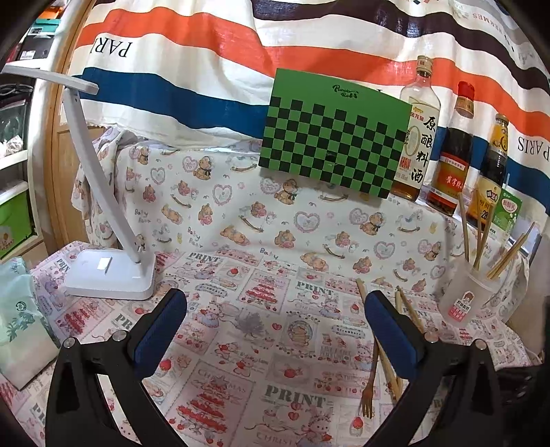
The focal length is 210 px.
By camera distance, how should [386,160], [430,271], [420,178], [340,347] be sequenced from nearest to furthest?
1. [340,347]
2. [386,160]
3. [420,178]
4. [430,271]

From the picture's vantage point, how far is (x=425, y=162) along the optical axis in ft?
0.829

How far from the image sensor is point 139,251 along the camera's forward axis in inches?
8.54

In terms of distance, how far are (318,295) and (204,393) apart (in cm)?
19.2

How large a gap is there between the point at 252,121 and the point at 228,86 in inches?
2.81

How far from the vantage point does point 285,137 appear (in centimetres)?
23.7

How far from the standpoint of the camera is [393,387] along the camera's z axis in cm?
14.4

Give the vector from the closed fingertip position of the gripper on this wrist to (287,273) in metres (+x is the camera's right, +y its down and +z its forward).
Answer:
(0.021, 0.030, 0.178)

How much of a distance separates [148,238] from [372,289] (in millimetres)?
415

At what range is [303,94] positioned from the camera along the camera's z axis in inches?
8.22

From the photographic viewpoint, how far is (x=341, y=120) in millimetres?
214

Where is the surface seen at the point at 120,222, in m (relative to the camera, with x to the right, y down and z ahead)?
(-0.169, -0.008, 0.187)

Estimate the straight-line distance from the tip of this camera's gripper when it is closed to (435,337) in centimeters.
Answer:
9.8

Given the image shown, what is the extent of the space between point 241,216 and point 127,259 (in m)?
0.176

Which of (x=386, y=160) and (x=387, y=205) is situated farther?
(x=387, y=205)

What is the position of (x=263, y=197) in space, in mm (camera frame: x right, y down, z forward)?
(-14, -45, 295)

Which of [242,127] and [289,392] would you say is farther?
[242,127]

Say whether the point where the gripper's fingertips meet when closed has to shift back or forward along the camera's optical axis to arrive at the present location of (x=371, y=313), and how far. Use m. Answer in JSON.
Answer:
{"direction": "back", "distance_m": 0.037}

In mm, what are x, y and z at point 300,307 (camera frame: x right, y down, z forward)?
(33, 96, 248)

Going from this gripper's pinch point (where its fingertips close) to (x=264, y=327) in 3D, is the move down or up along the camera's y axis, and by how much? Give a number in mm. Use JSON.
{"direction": "down", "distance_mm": 70}

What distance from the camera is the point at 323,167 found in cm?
24.5

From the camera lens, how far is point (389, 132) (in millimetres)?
207

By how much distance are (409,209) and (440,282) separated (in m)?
0.173

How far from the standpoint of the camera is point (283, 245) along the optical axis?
0.319 m

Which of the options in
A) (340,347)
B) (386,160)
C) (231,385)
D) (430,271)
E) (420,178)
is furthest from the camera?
(430,271)

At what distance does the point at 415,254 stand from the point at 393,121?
21.1 cm
